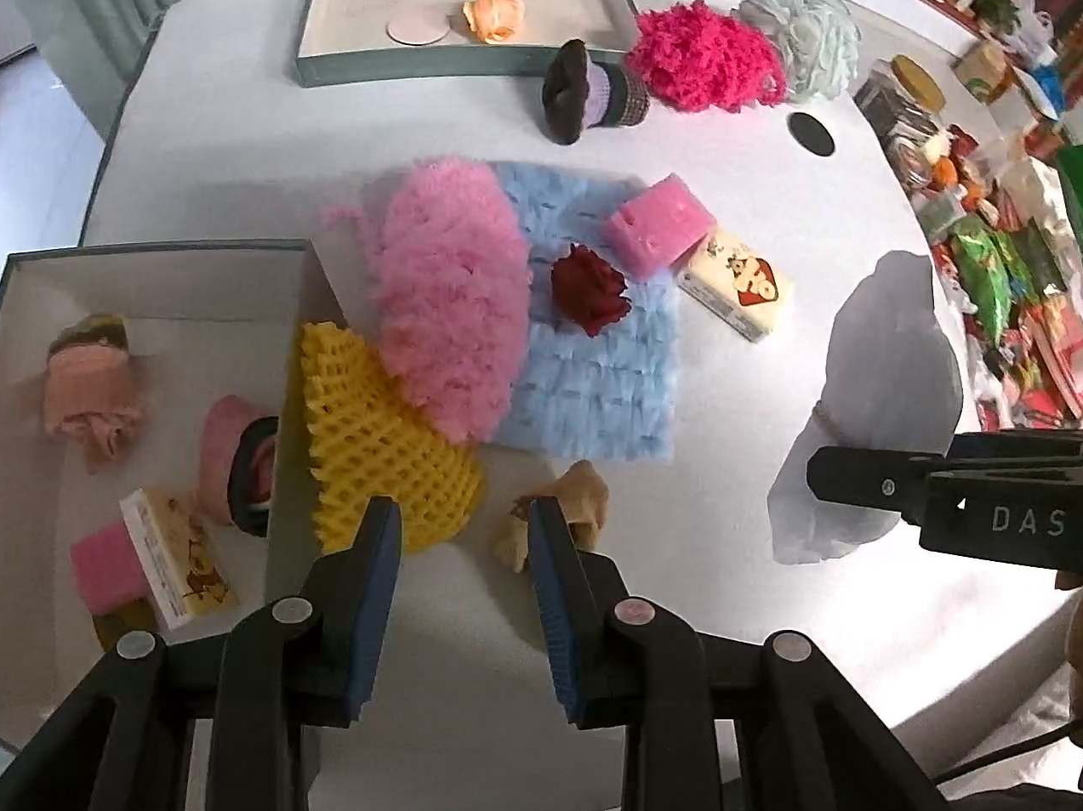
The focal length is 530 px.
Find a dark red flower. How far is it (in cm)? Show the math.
Location: (591, 287)
Edges: (555, 263), (621, 319)
Apparent span = √((621 - 555)² + (319 - 263)²) = 87 px
Physical span ≈ 4.9 cm
Distance = focal length · physical span / apparent span = 530 · 4.9 / 87 = 29.9 cm
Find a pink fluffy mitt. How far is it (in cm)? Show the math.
Location: (451, 298)
Edges: (376, 312), (530, 292)
Apparent span = √((530 - 376)² + (312 - 292)²) = 155 px
Physical span ≈ 7.9 cm
Distance = focal length · physical span / apparent span = 530 · 7.9 / 155 = 27.0 cm
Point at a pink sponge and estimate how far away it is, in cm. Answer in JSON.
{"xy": [654, 218], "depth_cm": 30.7}
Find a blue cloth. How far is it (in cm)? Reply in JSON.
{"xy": [595, 375], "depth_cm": 30.6}
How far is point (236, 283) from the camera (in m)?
0.26
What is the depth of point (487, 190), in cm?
28.9
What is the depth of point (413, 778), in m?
0.24
